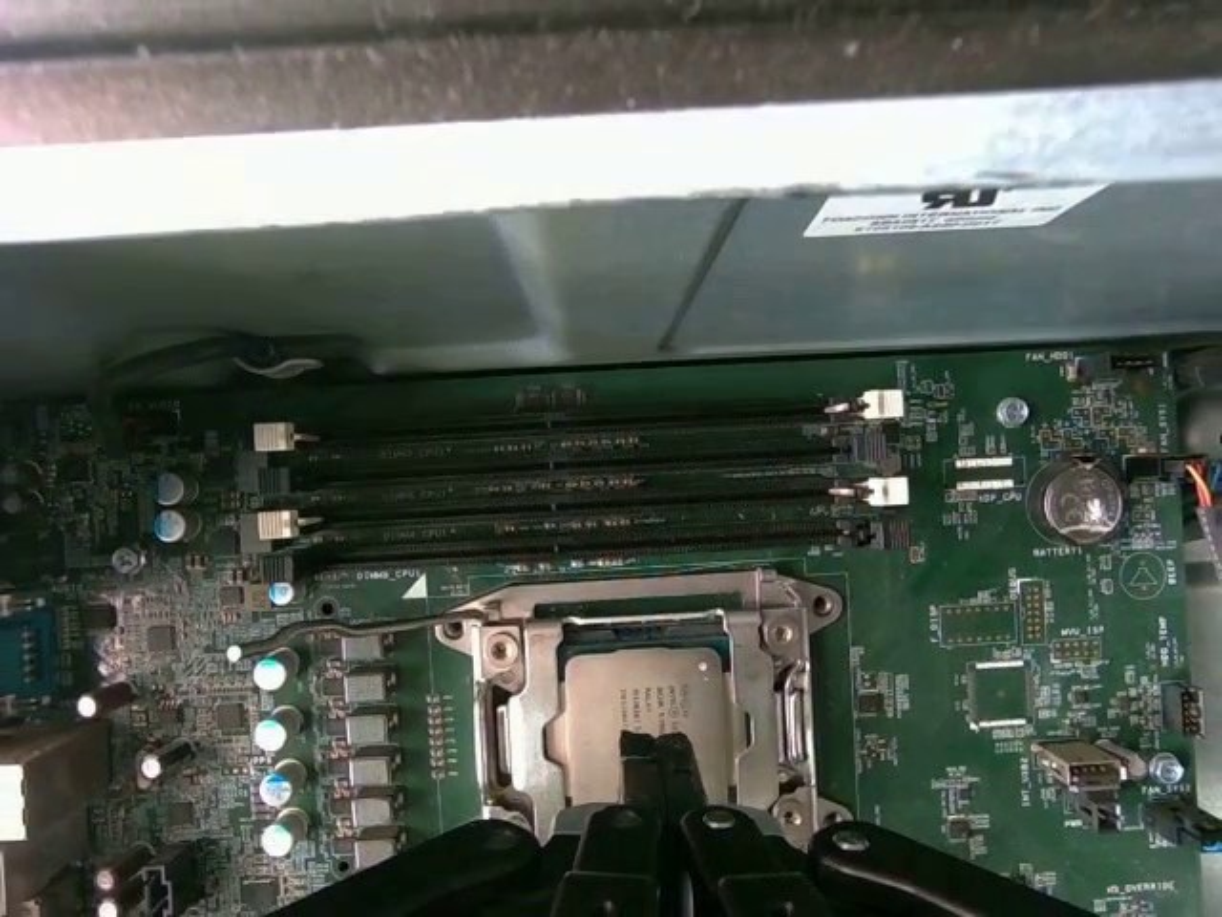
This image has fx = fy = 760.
Moving the coin battery horizontally to reach the cpu cover at pixel (510, 723): right or left? left
Toward the coin battery, does the cpu cover at pixel (510, 723) need to move up or down in the image? up
is the coin battery more than 50 millimeters across
True or false? false
